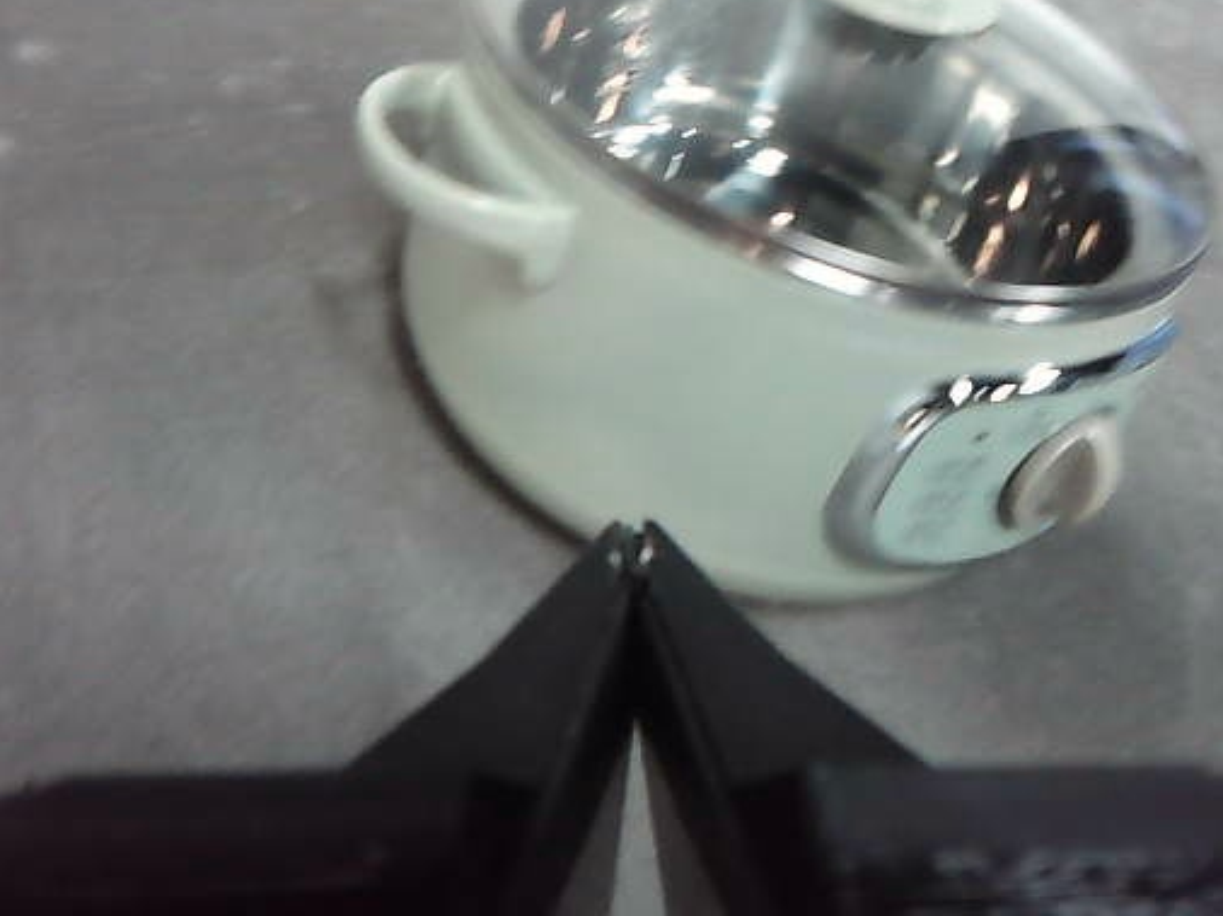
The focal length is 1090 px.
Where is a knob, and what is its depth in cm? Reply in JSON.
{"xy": [1067, 479], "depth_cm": 30.2}
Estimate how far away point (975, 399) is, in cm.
27.6
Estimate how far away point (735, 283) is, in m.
0.26
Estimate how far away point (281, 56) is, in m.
0.53
